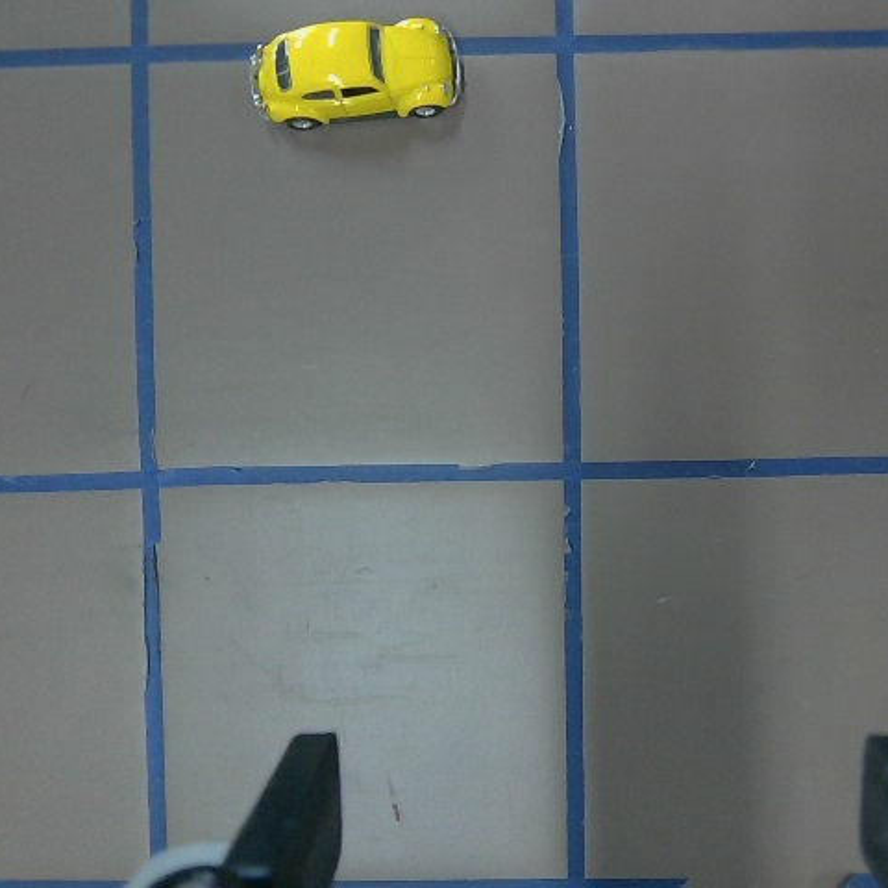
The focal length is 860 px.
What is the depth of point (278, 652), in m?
0.49
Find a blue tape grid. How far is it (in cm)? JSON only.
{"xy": [570, 45], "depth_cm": 48.3}
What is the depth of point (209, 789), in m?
0.49
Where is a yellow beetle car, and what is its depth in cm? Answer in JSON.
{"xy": [328, 73], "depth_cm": 44.7}
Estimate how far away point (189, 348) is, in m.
0.49
